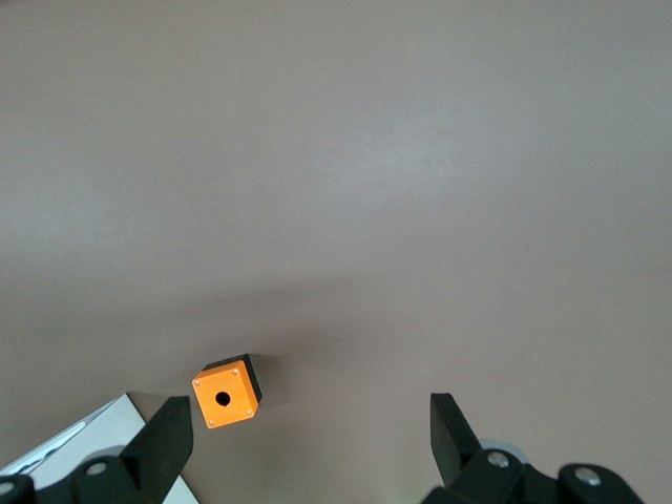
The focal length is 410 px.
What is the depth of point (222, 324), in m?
0.636
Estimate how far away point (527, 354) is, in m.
0.629
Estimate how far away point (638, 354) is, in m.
0.624
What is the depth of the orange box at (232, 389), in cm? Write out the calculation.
True size ~ 8.9 cm
Opposite edges: (199, 401), (258, 381)
Size in the image = sqrt((258 - 199)**2 + (401 - 381)**2) = 62 px
Depth = focal length * true size / size in the image = 410 * 8.9 / 62 = 58.9 cm
